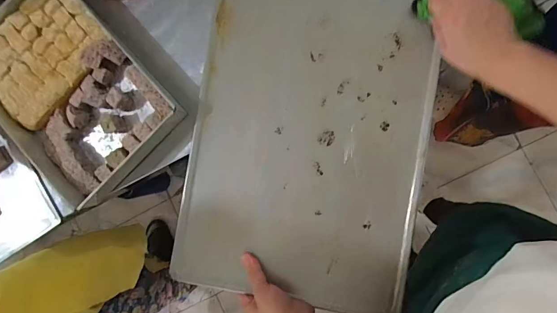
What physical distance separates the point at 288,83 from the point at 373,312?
1.109 feet

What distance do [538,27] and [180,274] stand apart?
23.36 inches

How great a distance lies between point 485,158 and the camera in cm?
114.6

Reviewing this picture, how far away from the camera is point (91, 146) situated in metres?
0.563

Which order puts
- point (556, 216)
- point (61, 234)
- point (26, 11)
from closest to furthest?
point (26, 11) → point (556, 216) → point (61, 234)

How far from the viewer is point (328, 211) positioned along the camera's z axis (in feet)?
1.599

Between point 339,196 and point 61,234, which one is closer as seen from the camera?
point 339,196

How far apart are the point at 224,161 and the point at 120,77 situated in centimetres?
22.4

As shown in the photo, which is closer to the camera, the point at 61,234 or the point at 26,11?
the point at 26,11

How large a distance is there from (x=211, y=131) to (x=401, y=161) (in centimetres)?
27.2

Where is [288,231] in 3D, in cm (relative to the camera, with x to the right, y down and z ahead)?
(1.6, 10.6, 49.2)

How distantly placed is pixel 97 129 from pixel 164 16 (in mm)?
204

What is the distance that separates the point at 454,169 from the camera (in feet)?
3.850

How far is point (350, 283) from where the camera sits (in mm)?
476

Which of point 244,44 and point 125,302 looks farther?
point 125,302

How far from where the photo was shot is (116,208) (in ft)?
4.832

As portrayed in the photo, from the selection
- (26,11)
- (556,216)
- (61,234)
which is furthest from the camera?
(61,234)

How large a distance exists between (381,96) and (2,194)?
2.062 ft

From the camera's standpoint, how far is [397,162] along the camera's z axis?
465 millimetres

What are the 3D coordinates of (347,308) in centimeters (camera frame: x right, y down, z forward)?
(9.6, 20.9, 47.5)

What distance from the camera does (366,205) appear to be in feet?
1.566

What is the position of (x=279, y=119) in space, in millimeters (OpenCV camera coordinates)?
(3, -53, 498)

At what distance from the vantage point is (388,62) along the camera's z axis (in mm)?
470
